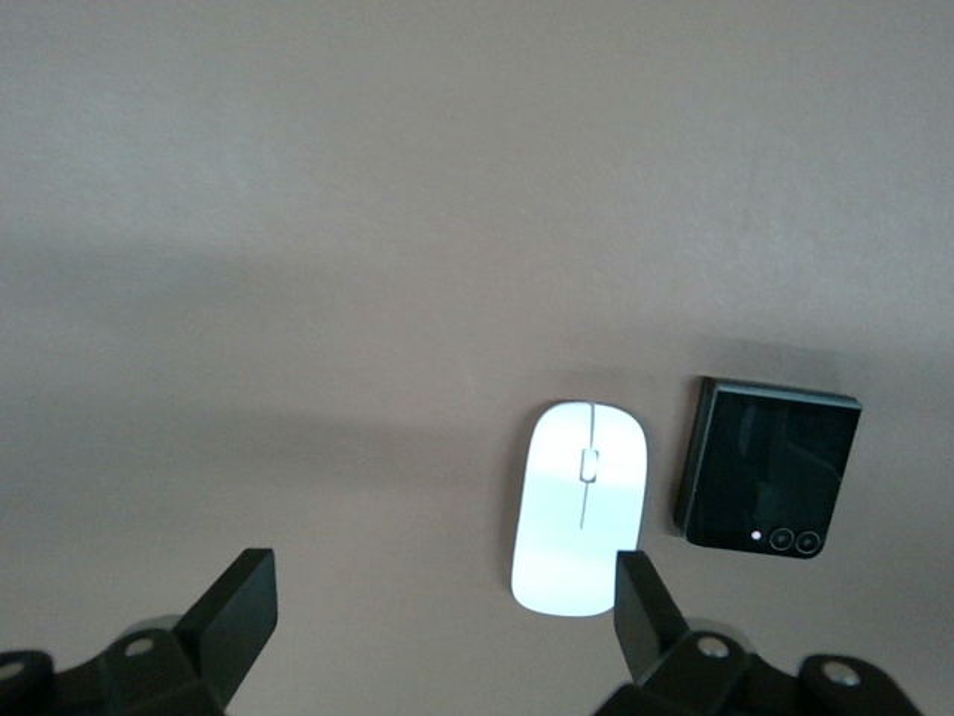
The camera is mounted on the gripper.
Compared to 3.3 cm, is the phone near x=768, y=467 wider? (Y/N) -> Y
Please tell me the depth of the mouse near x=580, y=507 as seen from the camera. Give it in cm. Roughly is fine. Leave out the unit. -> 27
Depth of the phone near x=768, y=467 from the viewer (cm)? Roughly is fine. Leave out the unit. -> 28
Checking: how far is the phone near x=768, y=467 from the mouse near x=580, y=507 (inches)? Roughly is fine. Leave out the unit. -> 4
